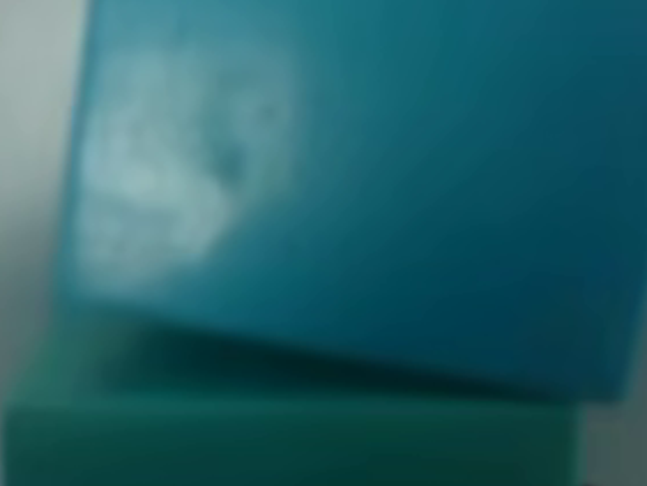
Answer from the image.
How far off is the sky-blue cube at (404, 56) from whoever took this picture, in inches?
Around 3.8 in
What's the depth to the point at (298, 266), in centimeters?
Around 10.0 cm
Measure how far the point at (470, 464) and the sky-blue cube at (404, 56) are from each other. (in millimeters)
Around 31 mm
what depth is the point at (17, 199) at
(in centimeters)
Around 14.0 cm
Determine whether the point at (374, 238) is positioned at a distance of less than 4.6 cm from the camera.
No
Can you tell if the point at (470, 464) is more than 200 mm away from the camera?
No
